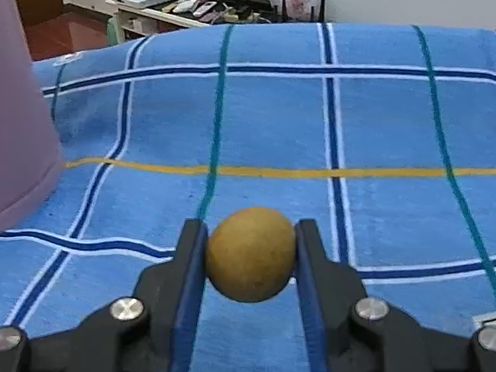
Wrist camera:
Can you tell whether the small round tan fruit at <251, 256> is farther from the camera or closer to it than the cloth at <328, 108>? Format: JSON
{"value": "closer"}
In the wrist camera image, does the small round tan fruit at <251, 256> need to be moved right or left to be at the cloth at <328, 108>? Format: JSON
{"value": "right"}
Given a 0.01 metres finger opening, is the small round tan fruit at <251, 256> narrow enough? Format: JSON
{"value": false}
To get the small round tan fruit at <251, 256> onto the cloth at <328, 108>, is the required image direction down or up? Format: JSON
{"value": "up"}
